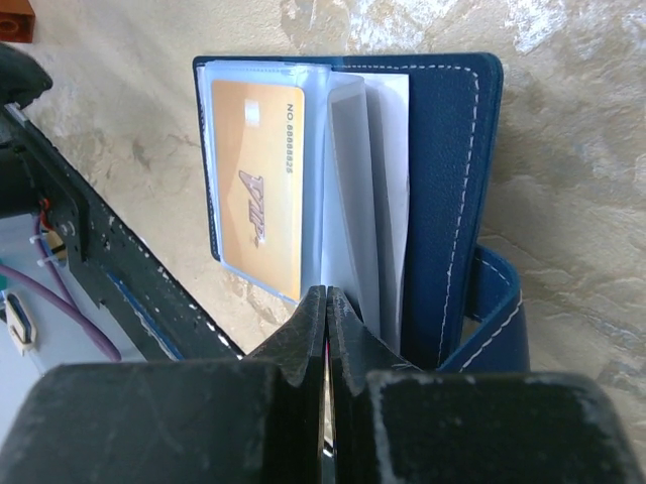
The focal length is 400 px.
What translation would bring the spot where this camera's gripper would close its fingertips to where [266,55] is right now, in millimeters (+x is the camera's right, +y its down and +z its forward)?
(-24, -94, 7)

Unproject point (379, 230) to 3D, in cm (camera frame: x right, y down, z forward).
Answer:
(1.5, -0.6, 12.7)

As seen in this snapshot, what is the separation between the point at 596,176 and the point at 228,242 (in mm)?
149

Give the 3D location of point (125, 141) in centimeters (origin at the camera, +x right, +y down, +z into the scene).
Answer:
(-13.6, -7.1, 26.1)

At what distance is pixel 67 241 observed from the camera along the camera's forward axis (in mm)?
368

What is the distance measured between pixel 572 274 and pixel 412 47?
8.2 cm

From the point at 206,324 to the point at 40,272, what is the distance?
0.335m

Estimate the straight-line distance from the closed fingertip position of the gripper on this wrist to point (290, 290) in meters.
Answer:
0.025

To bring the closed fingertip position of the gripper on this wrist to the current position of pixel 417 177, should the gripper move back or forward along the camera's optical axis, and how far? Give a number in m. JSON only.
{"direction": "back", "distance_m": 0.032}

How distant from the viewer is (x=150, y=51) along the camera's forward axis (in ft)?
0.692

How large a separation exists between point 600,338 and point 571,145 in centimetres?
5.5

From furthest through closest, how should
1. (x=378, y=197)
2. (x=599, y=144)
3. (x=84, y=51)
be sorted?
(x=84, y=51) → (x=378, y=197) → (x=599, y=144)

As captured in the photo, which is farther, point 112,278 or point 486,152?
point 112,278

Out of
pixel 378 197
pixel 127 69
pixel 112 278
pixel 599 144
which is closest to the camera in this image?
pixel 599 144

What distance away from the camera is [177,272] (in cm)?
26.8

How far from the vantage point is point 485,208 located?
12.1cm

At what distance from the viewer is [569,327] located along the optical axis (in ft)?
0.379

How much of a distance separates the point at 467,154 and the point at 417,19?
0.153 ft

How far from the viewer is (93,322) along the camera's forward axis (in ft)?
1.344

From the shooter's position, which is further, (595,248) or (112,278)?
(112,278)

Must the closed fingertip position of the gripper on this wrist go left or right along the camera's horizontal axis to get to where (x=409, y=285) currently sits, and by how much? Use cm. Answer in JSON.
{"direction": "right", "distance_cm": 2.6}

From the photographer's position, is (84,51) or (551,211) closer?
(551,211)

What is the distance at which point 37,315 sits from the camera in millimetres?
592

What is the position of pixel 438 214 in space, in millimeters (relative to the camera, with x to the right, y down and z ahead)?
(31, -10, 115)

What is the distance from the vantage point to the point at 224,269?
0.750ft

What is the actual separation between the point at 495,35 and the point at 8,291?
827 millimetres

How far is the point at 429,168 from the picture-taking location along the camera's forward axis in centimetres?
11.3
